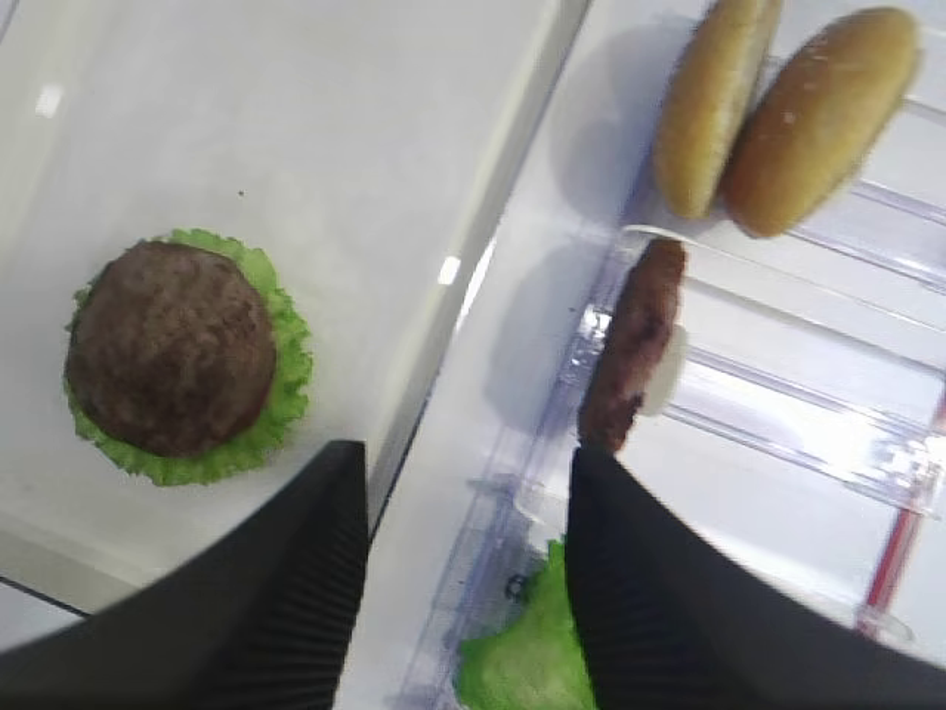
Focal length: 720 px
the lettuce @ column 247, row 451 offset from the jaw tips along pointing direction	0.18 m.
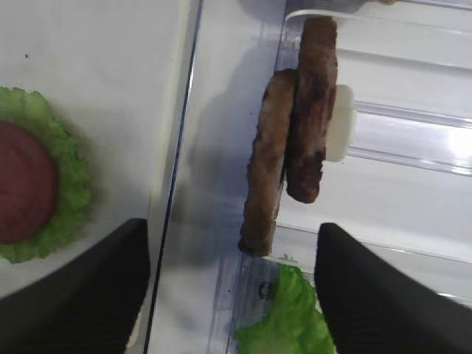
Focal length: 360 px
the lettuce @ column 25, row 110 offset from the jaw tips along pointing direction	0.13 m.
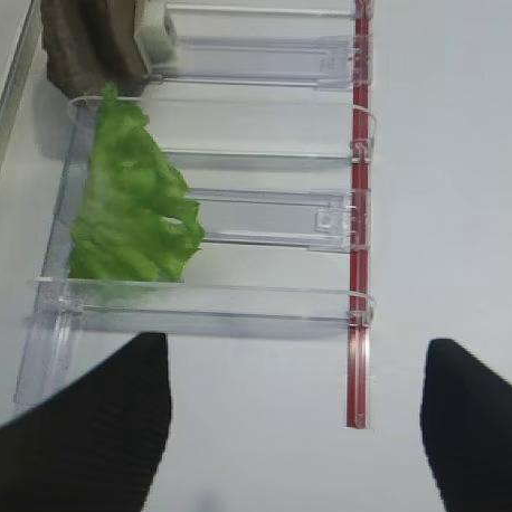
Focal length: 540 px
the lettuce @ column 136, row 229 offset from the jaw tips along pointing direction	0.16 m.
